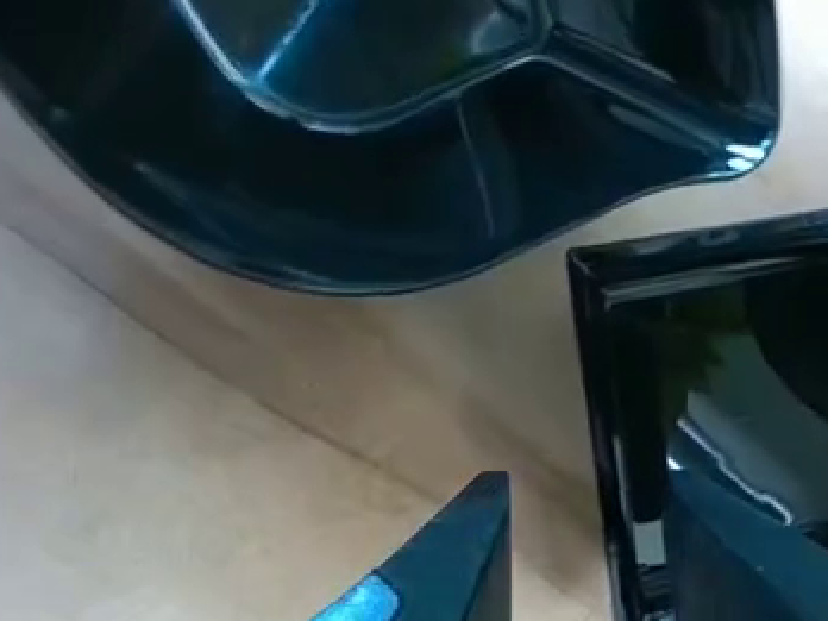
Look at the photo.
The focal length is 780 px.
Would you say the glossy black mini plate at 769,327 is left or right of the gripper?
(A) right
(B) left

A

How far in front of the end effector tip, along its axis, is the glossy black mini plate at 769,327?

25 mm

